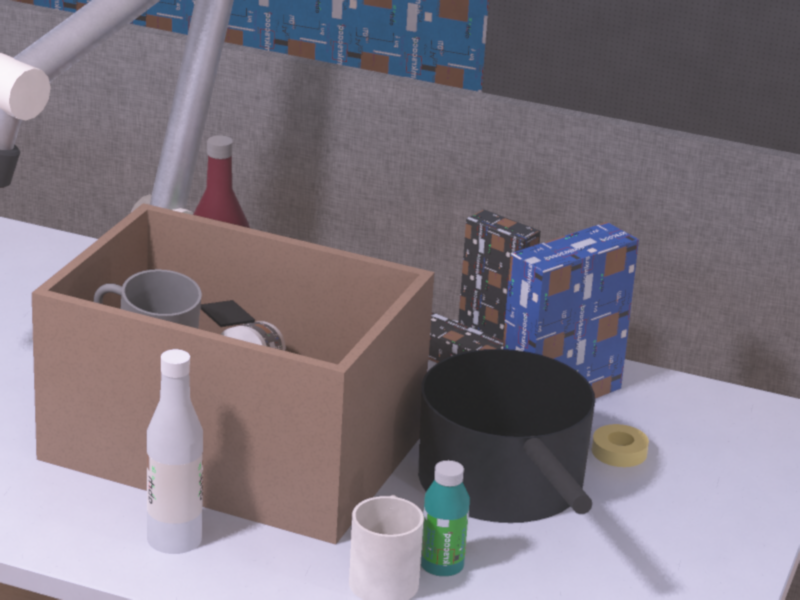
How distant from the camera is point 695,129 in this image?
4255mm

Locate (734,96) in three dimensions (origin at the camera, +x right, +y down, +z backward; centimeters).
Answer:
(64.9, -39.5, -419.6)

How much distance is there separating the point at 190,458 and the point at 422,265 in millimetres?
850

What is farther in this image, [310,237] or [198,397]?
[310,237]

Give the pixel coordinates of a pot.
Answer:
(511,409)

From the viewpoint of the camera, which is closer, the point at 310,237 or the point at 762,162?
the point at 762,162

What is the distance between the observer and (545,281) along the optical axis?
254.5 cm

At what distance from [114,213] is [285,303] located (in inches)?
28.77

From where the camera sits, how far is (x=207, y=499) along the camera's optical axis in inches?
95.84

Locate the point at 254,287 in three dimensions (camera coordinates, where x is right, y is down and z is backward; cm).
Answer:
(-17.4, -1.5, -259.3)

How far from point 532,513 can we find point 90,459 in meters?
0.508

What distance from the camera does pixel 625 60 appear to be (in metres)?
4.245

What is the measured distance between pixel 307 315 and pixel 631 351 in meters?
0.625

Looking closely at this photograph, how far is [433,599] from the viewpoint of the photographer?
2311 millimetres

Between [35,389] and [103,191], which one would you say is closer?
[35,389]

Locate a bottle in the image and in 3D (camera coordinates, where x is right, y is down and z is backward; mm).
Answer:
(174, 462), at (-240, 173, -2303)

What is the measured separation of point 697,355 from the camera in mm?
2992

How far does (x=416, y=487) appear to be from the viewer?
250.1 cm

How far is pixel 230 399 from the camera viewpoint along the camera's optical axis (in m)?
2.361
